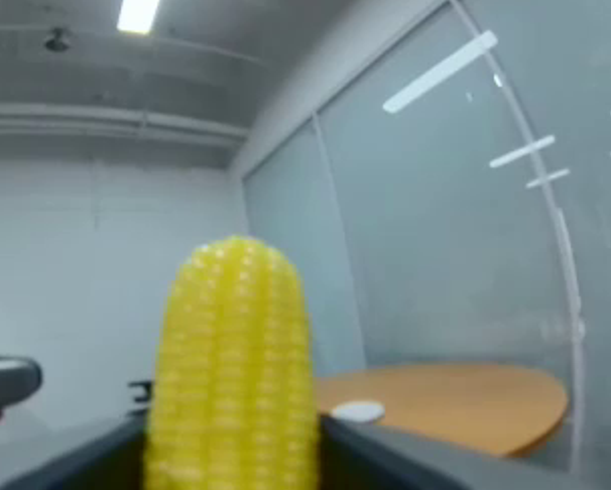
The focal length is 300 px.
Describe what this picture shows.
A yellow corn cob stands upright close to the camera in a room with white walls, large glass-like panels, and a wooden-topped table with a small white object on it.
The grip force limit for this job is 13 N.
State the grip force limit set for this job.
13 N
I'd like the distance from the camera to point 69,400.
approx. 1.67 metres
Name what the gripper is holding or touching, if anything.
A yellow corn cob
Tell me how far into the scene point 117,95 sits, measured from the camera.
approx. 2.43 metres
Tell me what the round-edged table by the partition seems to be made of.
Wood or wood laminate
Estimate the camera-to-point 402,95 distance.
approx. 1.61 metres
